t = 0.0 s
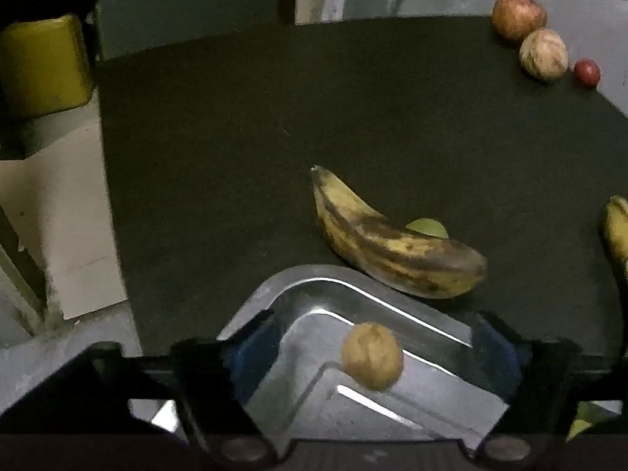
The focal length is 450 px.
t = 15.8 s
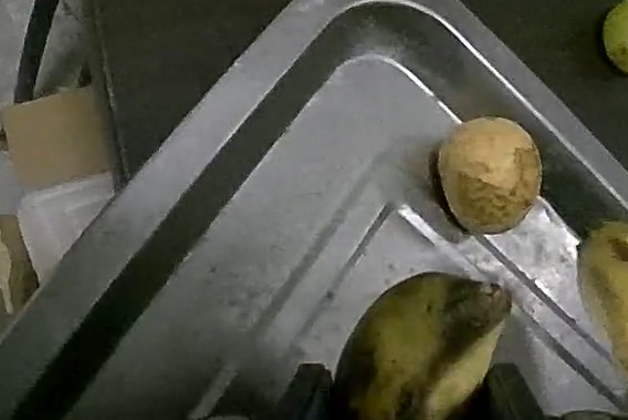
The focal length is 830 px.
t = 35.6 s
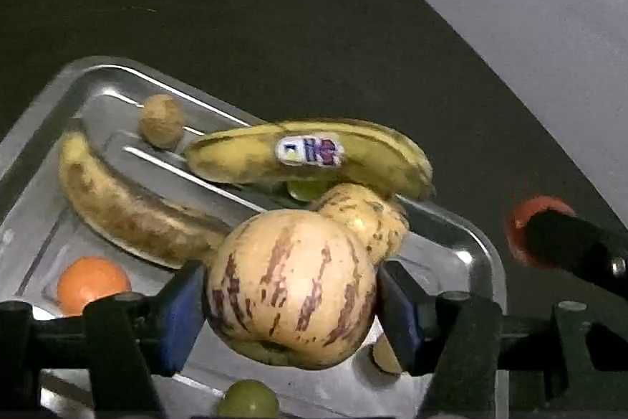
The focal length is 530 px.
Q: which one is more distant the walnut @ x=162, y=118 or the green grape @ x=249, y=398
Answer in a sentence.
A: Of the walnut @ x=162, y=118 and the green grape @ x=249, y=398, the one farther from the camera is the walnut.
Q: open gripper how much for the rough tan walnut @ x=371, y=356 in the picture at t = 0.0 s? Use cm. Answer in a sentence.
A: From the image, the width of the rough tan walnut @ x=371, y=356 in the picture at t = 0.0 s is estimated at 2.9 centimeters.
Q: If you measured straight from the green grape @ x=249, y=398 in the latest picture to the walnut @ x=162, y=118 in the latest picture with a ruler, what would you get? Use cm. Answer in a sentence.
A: As the crow flies, the green grape @ x=249, y=398 in the latest picture to the walnut @ x=162, y=118 in the latest picture is 15.0 centimeters.
